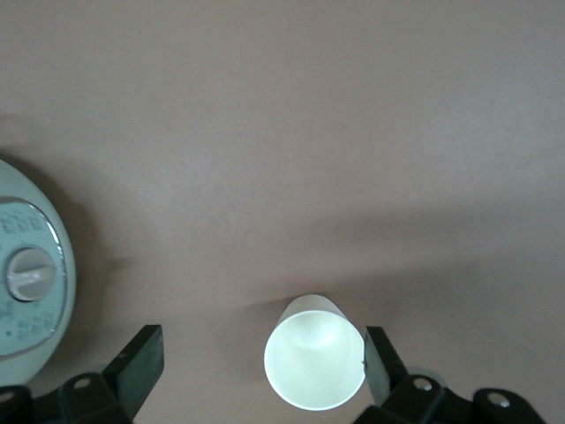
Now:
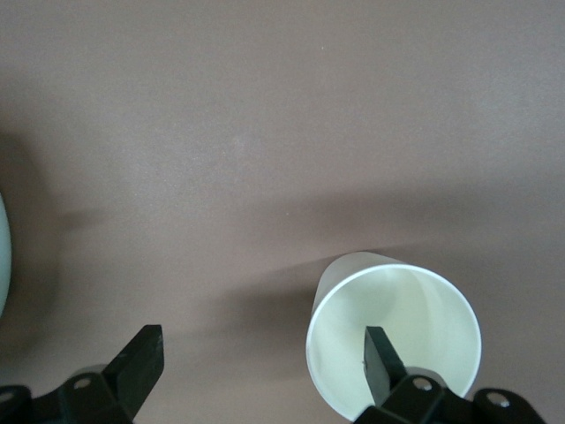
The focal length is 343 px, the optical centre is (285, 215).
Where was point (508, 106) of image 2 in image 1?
[415, 197]
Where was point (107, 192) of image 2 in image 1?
[141, 245]
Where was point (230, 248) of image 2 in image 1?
[224, 287]
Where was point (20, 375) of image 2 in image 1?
[74, 371]
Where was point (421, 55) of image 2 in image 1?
[357, 161]
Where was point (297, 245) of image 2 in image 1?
[269, 286]
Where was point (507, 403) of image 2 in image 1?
on the gripper
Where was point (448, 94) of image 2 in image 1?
[375, 188]
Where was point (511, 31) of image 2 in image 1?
[417, 148]
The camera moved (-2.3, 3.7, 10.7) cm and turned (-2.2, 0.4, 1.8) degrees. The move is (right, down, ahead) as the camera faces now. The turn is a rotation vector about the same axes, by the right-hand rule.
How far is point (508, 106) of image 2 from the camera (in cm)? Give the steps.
In image 1: (415, 197)
Lens distortion: small
With the camera's turn undone = (415, 197) rotated by (2.2, -0.4, -1.8) degrees = (412, 180)
Shift in x = 412 - 508 = -96 px
Pixels from centre = 412 - 285 = 127 px
Depth = (focal length * move right - pixels from centre * move ahead) / shift = (343 * (-2.3) - 127 * 10.7) / (-96) = (-788.9 - 1358.9) / (-96) = -2147.8 / (-96) = 22.4 cm
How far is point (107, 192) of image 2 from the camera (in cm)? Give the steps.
In image 1: (141, 245)
Lens distortion: small
With the camera's turn undone = (141, 245) rotated by (2.2, -0.4, -1.8) degrees = (139, 236)
Shift in y = 236 - 192 = 44 px
Pixels from centre = 236 - 215 = 21 px
Depth = (focal length * move down - pixels from centre * move ahead) / shift = (343 * 3.7 - 21 * 10.7) / 44 = (1269.1 - 224.7) / 44 = 1044.4 / 44 = 23.7 cm
